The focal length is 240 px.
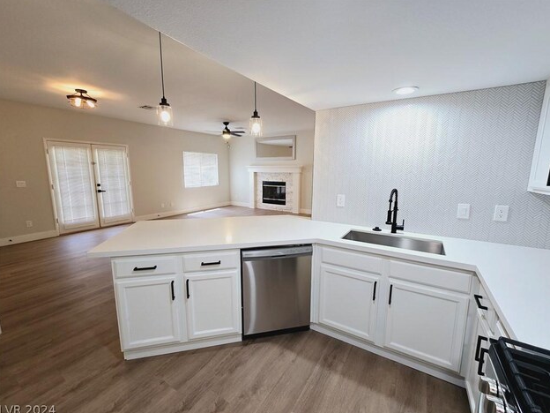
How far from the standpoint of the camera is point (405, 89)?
1.90 m

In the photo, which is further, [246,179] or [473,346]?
[246,179]

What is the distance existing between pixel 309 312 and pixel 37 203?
564 centimetres

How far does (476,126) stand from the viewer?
189cm

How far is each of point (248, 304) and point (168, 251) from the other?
0.77 meters

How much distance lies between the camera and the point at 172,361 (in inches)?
72.5

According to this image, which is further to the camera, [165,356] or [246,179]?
[246,179]

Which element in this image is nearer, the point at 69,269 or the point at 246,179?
the point at 69,269

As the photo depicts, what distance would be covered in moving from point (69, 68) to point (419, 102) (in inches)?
150

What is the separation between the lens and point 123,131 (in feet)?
19.2

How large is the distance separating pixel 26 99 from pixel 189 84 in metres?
3.19

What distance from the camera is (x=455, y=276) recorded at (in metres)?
1.50

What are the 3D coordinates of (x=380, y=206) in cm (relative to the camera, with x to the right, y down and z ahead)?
(103, 1, 233)

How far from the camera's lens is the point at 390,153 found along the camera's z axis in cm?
224

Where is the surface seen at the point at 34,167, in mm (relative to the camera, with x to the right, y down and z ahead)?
(-4565, -744, 4614)

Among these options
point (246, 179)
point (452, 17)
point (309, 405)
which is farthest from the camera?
point (246, 179)

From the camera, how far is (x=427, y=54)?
4.44 feet

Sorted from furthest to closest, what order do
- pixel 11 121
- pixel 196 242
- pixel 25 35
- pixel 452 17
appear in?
pixel 11 121
pixel 25 35
pixel 196 242
pixel 452 17

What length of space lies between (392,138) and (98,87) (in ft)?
13.1

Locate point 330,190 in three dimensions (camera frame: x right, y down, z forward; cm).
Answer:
(60, -18, 260)

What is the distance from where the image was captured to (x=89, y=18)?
1917 millimetres

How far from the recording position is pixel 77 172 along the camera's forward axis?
5169 millimetres

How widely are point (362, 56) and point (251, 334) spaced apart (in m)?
2.20
